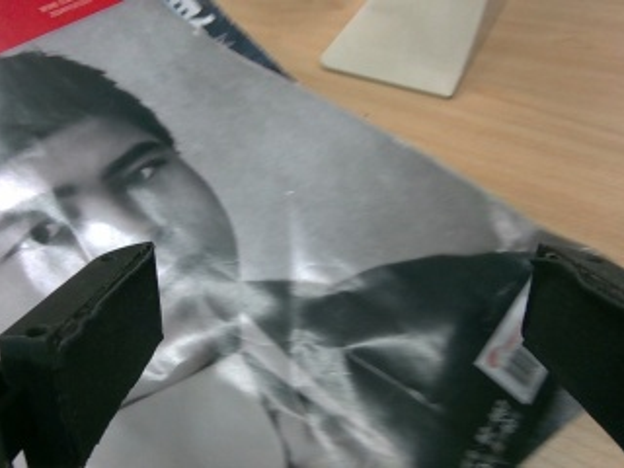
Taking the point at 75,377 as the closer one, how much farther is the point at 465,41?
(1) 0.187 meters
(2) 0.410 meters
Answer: (1) 0.187 meters
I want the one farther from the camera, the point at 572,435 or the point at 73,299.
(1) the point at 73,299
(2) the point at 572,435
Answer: (2) the point at 572,435
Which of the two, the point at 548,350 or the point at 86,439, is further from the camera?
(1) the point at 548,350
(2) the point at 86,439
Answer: (1) the point at 548,350
